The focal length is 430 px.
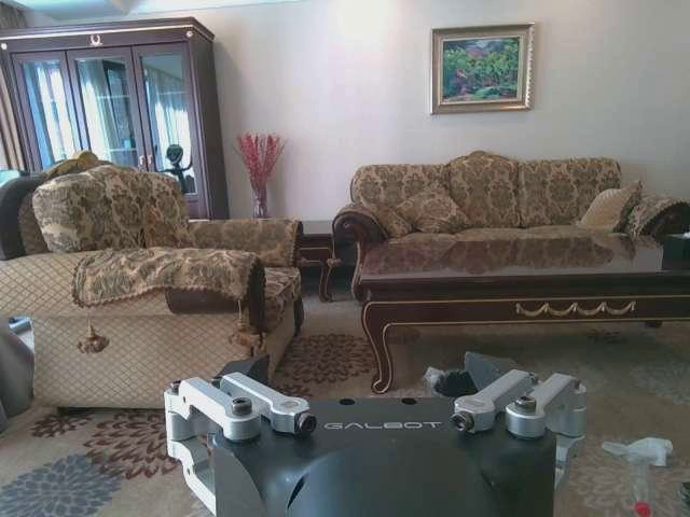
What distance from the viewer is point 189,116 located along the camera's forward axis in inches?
127.68

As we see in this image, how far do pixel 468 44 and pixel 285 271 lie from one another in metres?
2.52

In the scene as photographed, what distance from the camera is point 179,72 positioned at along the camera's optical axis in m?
3.21

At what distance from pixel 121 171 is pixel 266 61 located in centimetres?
212.7

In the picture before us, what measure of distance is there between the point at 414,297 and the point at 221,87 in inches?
111.01

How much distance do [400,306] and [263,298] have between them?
0.55 meters

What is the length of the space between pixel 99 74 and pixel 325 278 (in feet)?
7.87

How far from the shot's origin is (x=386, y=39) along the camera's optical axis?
3.40m

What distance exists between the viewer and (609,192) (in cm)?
301.3

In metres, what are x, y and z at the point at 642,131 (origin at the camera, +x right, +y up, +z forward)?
(2.383, 1.072, 3.402)

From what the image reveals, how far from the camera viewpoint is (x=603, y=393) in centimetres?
171.7

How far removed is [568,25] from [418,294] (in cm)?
292.9

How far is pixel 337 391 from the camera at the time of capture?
1.82m

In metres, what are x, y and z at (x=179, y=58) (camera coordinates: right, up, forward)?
(-1.253, 1.541, 3.152)

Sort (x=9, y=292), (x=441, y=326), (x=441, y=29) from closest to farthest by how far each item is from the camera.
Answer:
(x=9, y=292)
(x=441, y=326)
(x=441, y=29)

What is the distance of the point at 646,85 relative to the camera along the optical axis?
333.1cm

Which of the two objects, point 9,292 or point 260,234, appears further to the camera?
point 260,234

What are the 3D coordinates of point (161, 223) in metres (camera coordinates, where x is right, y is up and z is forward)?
(-0.865, 0.191, 1.971)

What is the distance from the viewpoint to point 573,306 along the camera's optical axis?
1.66 m

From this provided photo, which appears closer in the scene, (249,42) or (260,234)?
(260,234)

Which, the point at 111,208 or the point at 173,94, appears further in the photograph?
the point at 173,94

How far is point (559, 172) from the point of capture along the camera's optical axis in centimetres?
323.3

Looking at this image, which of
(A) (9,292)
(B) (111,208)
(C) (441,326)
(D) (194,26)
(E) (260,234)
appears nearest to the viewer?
(A) (9,292)
